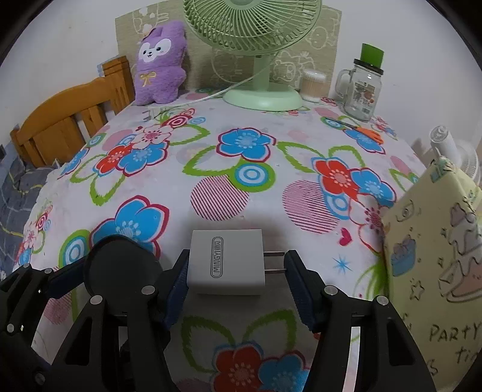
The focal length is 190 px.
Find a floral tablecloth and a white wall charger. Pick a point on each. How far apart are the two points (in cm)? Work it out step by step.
Floral tablecloth: at (241, 156), depth ≈ 21.2 cm
White wall charger: at (227, 260), depth ≈ 10.5 cm
Gap in the image plane ≈ 9.0 cm
Depth gap = 21.2 − 10.5 = 10.7 cm
Straight-line distance = √(gap in the image plane² + depth gap²) = √(9.0² + 10.7²) = 14.0 cm
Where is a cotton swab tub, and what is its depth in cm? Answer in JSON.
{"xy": [313, 84], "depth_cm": 33.6}
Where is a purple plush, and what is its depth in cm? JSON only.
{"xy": [161, 62], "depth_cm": 28.4}
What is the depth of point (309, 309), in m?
0.069
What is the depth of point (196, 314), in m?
0.107
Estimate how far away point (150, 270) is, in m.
0.108
